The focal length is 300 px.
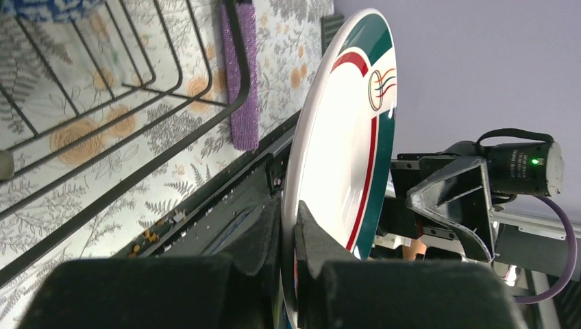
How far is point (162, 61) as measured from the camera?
0.301 meters

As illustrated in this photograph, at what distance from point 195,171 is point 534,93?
71.8cm

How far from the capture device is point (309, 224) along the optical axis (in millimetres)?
104

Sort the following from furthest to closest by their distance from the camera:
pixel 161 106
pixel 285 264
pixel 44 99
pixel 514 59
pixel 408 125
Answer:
pixel 408 125
pixel 514 59
pixel 161 106
pixel 44 99
pixel 285 264

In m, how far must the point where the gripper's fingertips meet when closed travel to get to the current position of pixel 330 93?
0.073

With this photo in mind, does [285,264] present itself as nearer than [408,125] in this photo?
Yes

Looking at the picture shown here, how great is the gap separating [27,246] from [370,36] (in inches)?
11.32

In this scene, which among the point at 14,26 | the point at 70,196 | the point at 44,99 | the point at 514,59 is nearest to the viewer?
the point at 14,26

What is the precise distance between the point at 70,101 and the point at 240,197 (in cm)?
26.9

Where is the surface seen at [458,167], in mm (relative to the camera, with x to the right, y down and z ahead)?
(143, 0, 251)

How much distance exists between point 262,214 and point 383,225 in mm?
276

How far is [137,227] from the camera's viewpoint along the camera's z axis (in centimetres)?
30.3

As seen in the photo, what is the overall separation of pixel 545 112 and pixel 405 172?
1.793 feet

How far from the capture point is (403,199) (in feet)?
1.099

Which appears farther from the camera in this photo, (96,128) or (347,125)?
(96,128)

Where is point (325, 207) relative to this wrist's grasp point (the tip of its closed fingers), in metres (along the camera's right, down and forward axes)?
(0.025, 0.008, 0.052)

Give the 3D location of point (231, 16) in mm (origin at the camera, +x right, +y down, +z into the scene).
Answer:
(-46, -115, 223)

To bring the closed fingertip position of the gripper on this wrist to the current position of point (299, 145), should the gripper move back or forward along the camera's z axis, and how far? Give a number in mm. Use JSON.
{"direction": "back", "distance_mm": 37}

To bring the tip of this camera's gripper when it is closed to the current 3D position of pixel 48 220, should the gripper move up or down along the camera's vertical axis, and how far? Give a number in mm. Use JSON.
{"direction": "down", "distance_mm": 23}

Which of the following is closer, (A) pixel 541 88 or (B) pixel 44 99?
(B) pixel 44 99

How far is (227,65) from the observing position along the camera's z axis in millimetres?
375

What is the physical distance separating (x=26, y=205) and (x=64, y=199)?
2.6cm

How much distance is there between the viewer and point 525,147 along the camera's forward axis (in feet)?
0.979

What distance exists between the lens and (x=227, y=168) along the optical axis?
42.6cm

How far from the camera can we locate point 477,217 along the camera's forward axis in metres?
0.264

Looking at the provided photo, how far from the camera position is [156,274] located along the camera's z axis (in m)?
0.032

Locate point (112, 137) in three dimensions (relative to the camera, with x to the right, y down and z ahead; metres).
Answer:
(-0.164, -0.028, 0.266)
